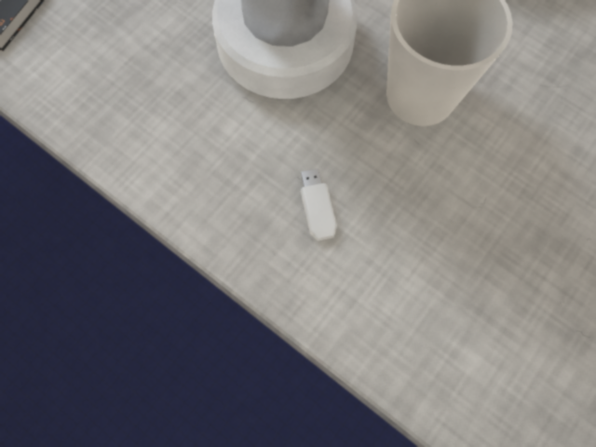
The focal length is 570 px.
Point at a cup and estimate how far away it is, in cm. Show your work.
Location: (442, 42)
Endpoints: (388, 62), (492, 62)
Apparent size = 492 - 388 = 104 px
Actual size ~ 6.4 cm
Depth = focal length * actual size / apparent size = 570 * 6.4 / 104 = 35.1 cm
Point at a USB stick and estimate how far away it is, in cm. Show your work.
Location: (318, 206)
Endpoints: (309, 170), (325, 238)
Apparent size = sqrt((325 - 309)**2 + (238 - 170)**2) = 70 px
Actual size ~ 4.9 cm
Depth = focal length * actual size / apparent size = 570 * 4.9 / 70 = 39.9 cm
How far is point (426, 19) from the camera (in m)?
0.373
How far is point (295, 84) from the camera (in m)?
0.386
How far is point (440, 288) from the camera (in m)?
0.363
